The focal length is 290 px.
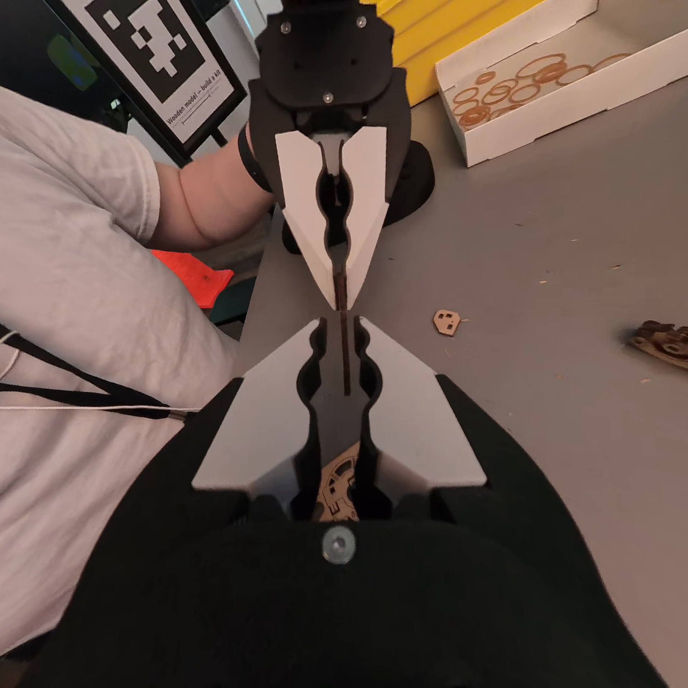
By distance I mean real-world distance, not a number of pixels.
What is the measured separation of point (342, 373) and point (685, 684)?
0.662 feet

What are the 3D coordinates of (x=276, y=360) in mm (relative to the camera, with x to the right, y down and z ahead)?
(-24, 6, 102)

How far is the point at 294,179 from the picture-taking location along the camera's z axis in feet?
0.536

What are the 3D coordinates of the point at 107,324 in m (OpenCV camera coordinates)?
(-0.186, -0.015, 0.227)

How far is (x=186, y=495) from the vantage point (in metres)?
0.062

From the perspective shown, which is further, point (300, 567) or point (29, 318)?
point (29, 318)

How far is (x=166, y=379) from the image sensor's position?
0.255 metres

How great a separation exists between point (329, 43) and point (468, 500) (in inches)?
8.64

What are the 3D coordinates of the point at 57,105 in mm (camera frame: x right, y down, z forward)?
(-1138, -945, 1145)

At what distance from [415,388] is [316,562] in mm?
54

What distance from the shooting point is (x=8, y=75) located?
1.015m

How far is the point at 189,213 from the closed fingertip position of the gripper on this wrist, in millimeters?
331

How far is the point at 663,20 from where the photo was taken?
23.8cm

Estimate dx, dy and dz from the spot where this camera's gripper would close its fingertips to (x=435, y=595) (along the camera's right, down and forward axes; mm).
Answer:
(16, 52, -109)

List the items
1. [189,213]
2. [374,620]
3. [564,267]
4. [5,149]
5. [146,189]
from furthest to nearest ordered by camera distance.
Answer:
[189,213], [146,189], [5,149], [564,267], [374,620]

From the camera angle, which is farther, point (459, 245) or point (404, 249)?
point (404, 249)

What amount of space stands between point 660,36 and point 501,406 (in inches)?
13.86

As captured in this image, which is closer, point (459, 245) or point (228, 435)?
point (228, 435)

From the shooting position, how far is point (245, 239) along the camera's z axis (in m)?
2.062

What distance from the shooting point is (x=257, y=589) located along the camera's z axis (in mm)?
45

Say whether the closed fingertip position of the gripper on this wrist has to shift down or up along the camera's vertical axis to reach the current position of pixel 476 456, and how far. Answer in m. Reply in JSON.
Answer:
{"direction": "down", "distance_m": 0.040}

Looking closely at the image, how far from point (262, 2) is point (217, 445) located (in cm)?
296.2

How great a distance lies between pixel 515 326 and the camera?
7.46 inches

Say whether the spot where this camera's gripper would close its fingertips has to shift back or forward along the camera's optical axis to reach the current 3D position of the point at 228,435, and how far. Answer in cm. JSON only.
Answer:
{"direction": "back", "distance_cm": 7.8}

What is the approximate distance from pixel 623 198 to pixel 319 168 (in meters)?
0.210

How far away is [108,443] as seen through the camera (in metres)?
0.212

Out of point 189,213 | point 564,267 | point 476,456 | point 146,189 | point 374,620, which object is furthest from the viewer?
point 189,213
